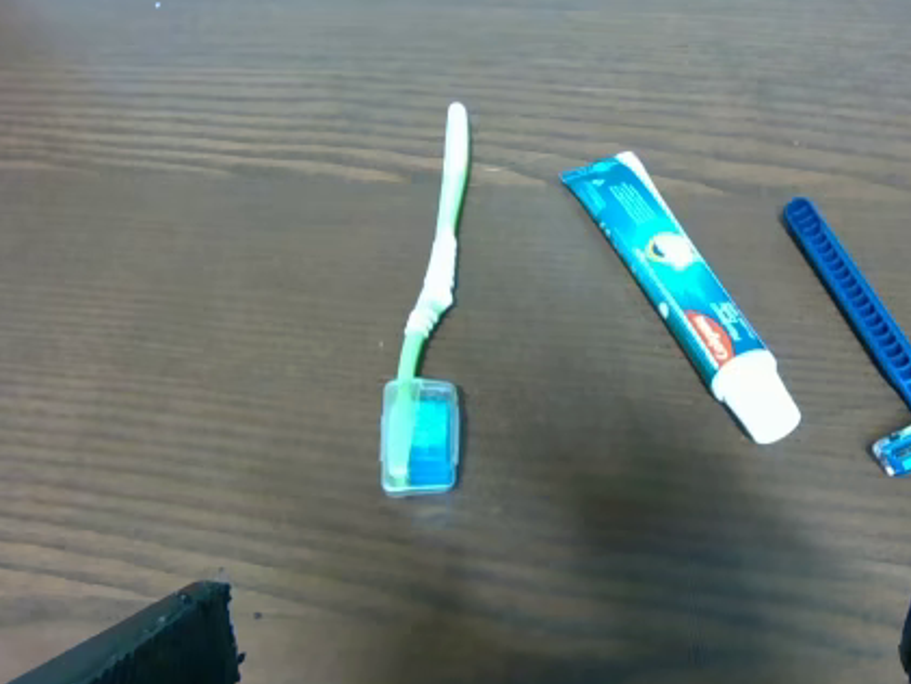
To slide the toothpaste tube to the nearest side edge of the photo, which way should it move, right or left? right
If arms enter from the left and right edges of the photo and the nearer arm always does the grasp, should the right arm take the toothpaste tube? yes
